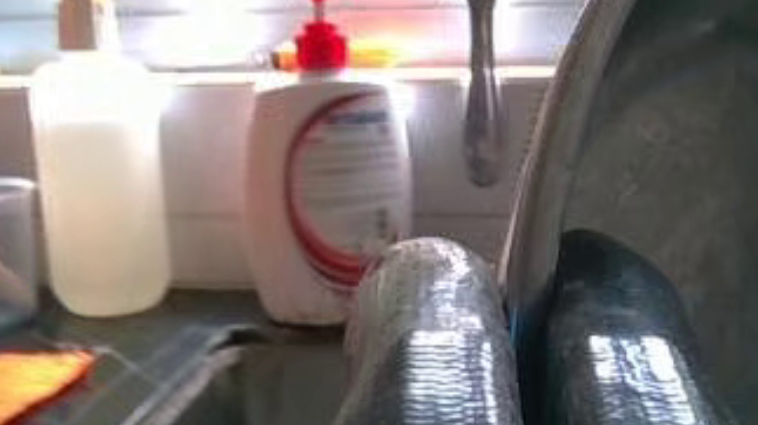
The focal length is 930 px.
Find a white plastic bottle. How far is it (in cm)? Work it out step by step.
Pixel: (327, 144)
Opposite edges: (249, 145), (407, 145)
Size in the image = 407 − 249 = 158 px
Physical size ≈ 8.4 cm
Depth = focal length × physical size ÷ size in the image = 930 × 8.4 ÷ 158 = 49.4 cm
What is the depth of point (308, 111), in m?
0.48
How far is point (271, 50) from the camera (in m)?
0.60
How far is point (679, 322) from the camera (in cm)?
8.5
